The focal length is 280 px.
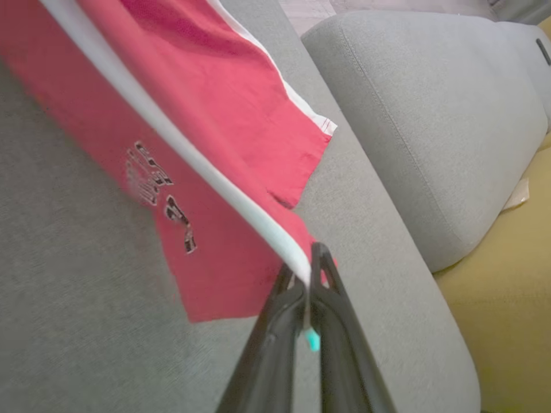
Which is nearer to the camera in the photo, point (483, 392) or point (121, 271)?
point (121, 271)

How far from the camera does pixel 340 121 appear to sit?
400 millimetres

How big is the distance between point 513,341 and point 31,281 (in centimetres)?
63.1

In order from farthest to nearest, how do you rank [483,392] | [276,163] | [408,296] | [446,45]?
1. [446,45]
2. [483,392]
3. [408,296]
4. [276,163]

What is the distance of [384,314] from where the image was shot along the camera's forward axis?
0.30 meters

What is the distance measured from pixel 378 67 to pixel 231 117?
0.39 metres

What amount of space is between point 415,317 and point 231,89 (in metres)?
0.34

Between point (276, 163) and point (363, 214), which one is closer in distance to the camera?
point (276, 163)

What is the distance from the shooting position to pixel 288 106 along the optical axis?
1.058ft

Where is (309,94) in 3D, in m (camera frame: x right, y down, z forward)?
(0.044, -0.141, 0.367)

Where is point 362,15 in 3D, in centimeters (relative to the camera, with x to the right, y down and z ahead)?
(17.2, -37.6, 56.8)

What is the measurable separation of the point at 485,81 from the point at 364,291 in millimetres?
768

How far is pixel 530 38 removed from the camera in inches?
50.86

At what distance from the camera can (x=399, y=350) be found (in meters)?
0.30

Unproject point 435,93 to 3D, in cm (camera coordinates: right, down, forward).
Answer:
(33.1, -23.5, 57.1)

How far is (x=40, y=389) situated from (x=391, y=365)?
30.2 cm

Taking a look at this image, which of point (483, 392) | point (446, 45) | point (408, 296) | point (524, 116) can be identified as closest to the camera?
point (408, 296)

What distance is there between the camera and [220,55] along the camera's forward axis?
0.973 ft

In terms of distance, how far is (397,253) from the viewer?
35.9 centimetres

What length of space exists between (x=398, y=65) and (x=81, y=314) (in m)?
0.61

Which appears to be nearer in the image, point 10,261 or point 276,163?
point 10,261

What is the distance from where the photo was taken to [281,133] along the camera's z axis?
0.31 metres

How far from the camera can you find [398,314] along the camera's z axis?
0.32m
